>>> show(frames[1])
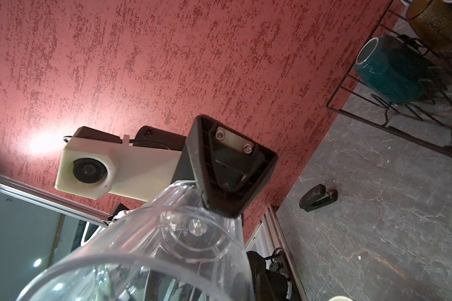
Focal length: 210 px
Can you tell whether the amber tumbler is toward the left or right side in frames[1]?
Right
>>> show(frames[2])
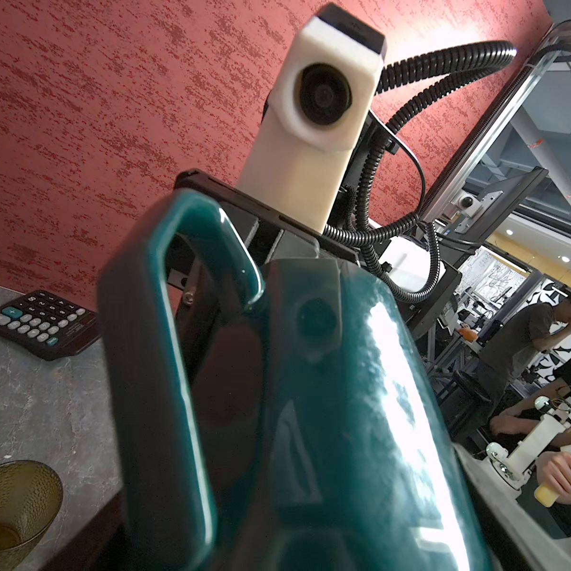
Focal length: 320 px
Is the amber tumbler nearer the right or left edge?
Left
